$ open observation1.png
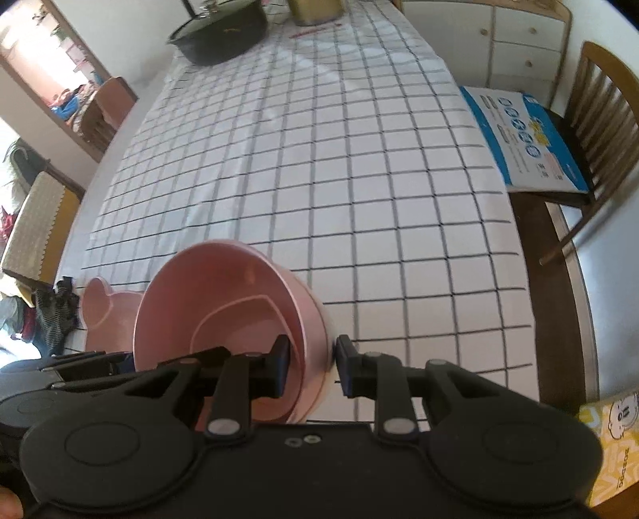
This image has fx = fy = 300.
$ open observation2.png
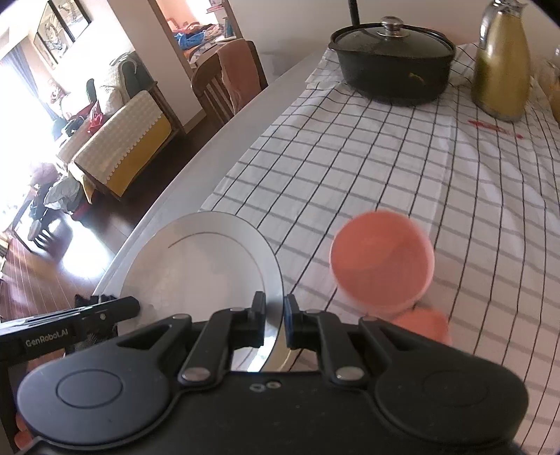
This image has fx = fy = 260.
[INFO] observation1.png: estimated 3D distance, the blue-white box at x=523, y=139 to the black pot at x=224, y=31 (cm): 82.9
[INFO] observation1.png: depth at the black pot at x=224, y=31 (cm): 50.8
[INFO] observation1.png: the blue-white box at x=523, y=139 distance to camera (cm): 61.7
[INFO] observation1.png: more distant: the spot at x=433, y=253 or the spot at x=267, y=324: spot at x=433, y=253
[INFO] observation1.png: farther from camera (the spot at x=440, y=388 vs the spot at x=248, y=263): spot at x=248, y=263
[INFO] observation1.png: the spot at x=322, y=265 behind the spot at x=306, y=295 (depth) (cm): 18.2
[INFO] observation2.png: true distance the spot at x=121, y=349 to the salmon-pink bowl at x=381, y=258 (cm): 29.1
